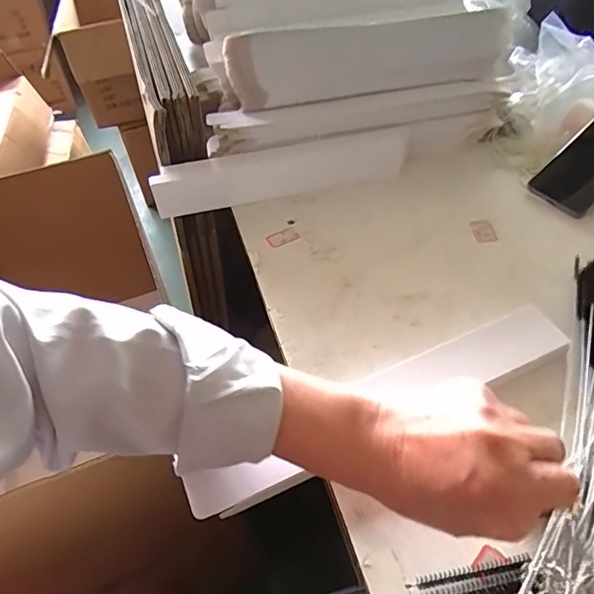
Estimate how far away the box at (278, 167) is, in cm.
60.7
